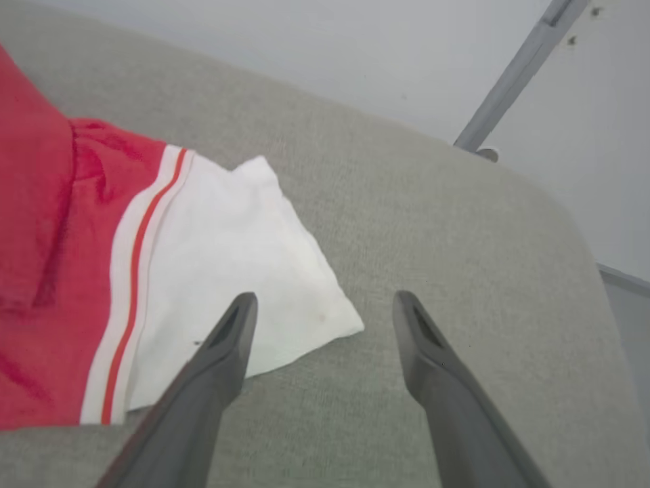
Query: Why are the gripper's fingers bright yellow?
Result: The gripper's fingers are actually dark grey, not bright yellow.
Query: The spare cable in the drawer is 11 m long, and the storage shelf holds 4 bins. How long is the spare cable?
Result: 11 m long
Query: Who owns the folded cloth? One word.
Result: Unknown
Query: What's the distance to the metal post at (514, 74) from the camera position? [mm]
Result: 446 millimeters.
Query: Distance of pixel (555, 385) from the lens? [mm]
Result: 223 millimeters.
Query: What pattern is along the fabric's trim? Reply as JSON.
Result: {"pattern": "stripes"}
